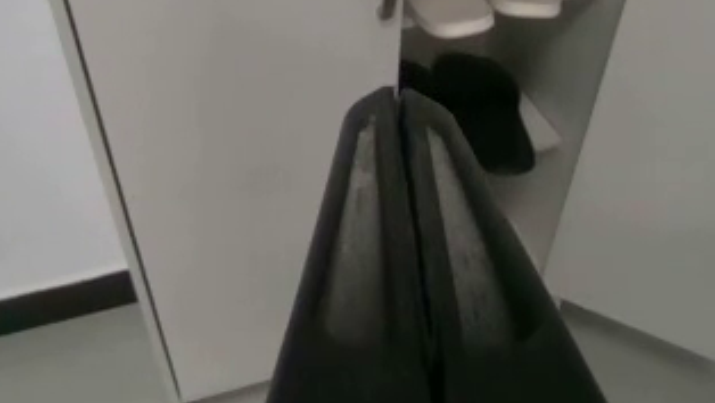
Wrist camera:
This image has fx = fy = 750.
Let me know the depth of the surface at <702, 267>. A rough figure will do.
around 28 inches
Is the surface at <552, 23> or is the surface at <39, 351> the farther one from the camera?
the surface at <39, 351>
Along the viewing direction, how far away is the surface at <597, 124>? A rough figure will do.
around 26 inches
camera to the surface at <128, 217> distance pls
A rough figure will do.
around 21 inches
does the surface at <35, 392> sit further than 20 inches away from the lens
yep
What depth does the camera see the surface at <187, 356> at? A rough figure will do.
around 27 inches
